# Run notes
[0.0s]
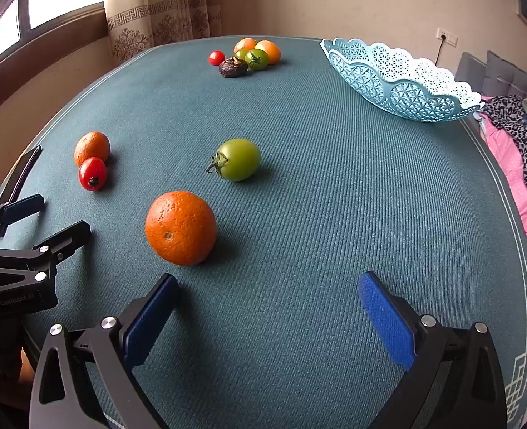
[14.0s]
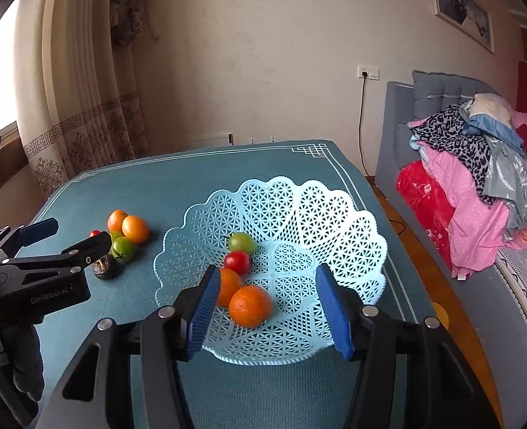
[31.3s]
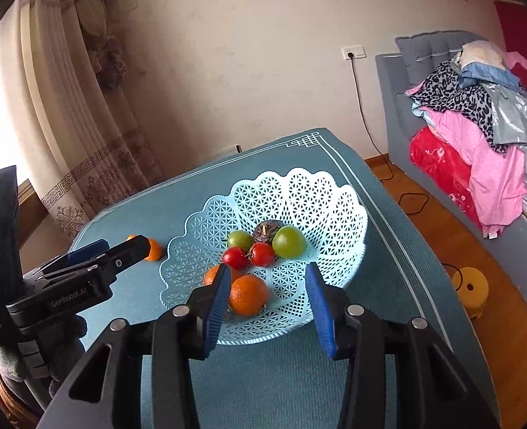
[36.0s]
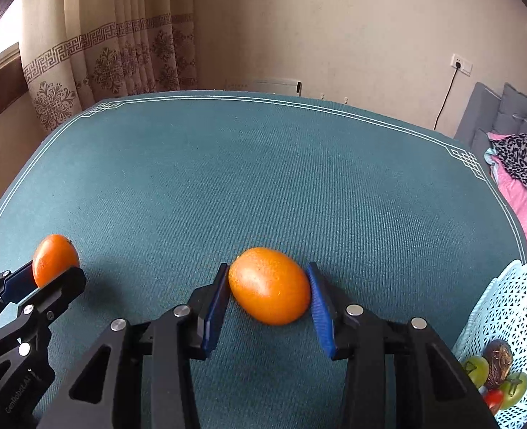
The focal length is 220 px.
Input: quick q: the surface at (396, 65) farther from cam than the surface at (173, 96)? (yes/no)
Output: yes
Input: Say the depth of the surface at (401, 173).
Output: 0.197 m
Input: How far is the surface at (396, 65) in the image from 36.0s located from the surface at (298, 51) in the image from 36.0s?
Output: 0.548 m
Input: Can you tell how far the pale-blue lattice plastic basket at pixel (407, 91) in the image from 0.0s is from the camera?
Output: 0.134 m
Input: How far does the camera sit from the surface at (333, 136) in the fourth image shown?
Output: 0.230 m
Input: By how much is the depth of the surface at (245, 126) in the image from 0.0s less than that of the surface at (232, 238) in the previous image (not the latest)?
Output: 0.076 m
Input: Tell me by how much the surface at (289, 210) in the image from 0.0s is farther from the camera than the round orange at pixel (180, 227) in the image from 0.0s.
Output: 0.039 m
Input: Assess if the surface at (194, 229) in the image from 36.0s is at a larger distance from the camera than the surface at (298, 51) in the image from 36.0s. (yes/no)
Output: no
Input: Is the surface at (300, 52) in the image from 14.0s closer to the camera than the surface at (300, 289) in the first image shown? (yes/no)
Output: no
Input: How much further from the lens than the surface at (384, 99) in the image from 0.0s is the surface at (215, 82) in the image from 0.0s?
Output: 0.080 m
